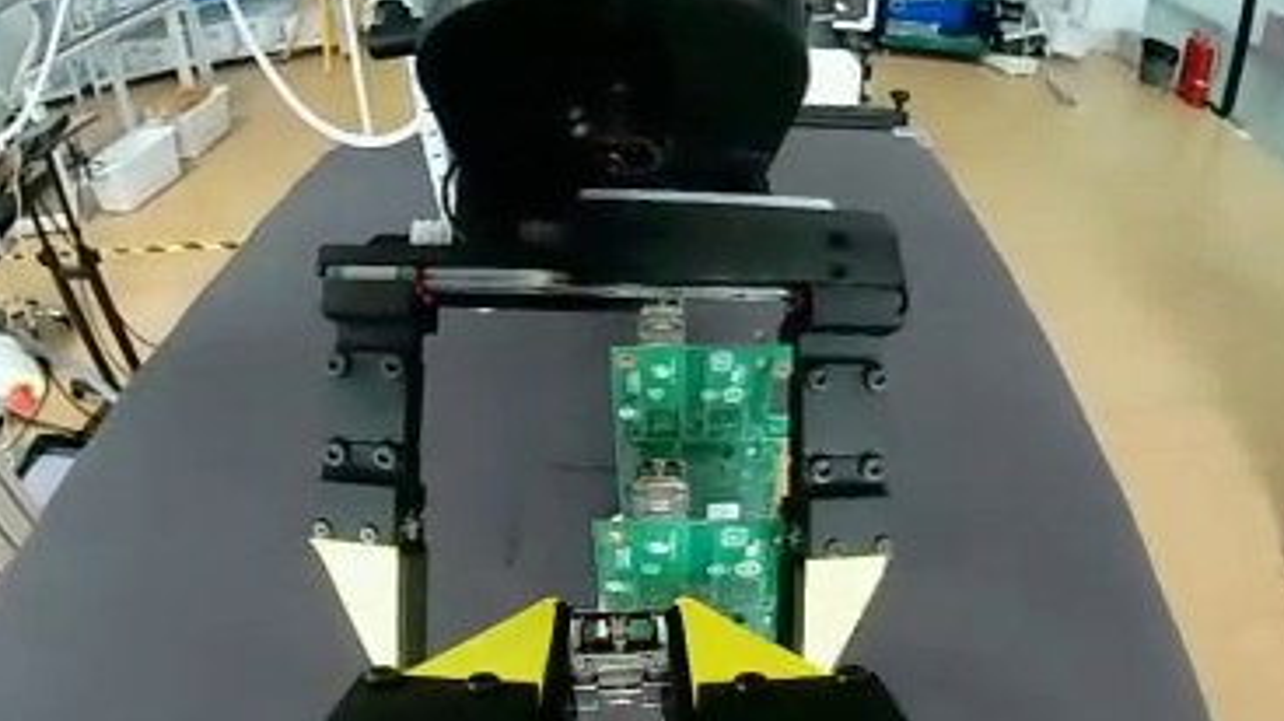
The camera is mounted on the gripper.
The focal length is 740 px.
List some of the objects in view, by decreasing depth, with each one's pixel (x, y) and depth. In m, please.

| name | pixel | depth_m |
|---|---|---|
| white storage bin | [141, 57] | 3.788 |
| red fire extinguisher | [1198, 64] | 3.088 |
| white storage bin | [204, 124] | 2.954 |
| white storage bin | [141, 162] | 2.552 |
| green circuit board | [711, 421] | 0.268 |
| green circuit board | [732, 568] | 0.204 |

